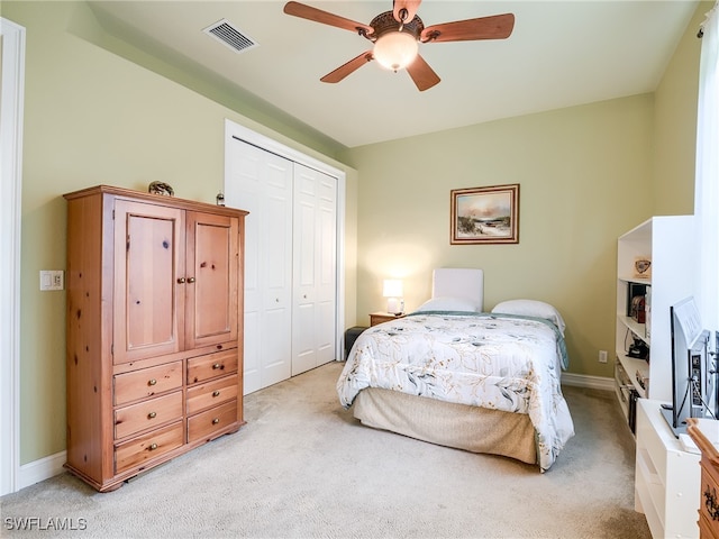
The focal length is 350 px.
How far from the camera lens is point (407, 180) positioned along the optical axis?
15.5ft

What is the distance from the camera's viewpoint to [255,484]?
1.98m

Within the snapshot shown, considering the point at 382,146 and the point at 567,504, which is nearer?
the point at 567,504

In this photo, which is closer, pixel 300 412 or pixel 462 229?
pixel 300 412

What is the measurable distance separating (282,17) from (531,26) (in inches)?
68.8

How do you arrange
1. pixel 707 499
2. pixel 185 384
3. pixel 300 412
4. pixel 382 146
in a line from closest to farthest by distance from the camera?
pixel 707 499 < pixel 185 384 < pixel 300 412 < pixel 382 146

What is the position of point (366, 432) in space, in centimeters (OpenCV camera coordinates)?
(5, 121, 262)

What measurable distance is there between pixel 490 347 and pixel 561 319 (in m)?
1.70

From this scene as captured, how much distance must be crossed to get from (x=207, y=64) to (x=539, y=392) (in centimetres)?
357

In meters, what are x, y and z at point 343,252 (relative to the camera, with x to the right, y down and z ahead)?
(-0.22, -0.23, 4.74)

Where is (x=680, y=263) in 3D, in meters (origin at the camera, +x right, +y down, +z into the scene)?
(1.79, -0.03, 1.97)

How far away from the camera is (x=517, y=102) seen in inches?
145

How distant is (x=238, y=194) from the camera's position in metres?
3.26

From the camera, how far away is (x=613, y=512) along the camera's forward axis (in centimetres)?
175

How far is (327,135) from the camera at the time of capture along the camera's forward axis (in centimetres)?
467

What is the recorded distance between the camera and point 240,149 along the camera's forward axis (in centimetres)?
328

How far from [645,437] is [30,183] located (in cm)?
345

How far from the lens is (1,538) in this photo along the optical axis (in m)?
1.56

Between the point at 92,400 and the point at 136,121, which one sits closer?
the point at 92,400

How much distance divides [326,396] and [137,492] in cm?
170

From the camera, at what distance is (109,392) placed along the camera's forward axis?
1.88 metres

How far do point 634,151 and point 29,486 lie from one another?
5361mm

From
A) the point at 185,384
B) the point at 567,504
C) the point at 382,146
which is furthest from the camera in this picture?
the point at 382,146
